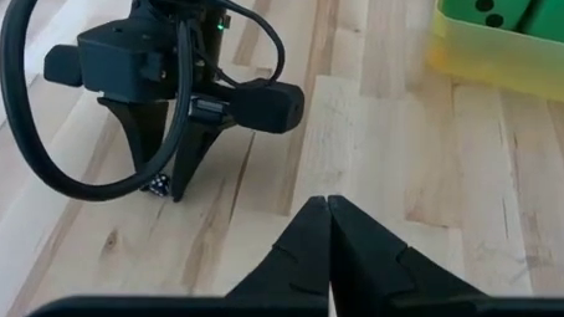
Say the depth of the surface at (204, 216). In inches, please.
roughly 12.4 in
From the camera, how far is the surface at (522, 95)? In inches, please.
roughly 14.9 in
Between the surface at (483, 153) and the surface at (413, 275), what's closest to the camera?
the surface at (413, 275)
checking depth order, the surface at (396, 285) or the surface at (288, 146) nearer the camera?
the surface at (396, 285)
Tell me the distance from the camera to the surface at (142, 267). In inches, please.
roughly 11.6 in
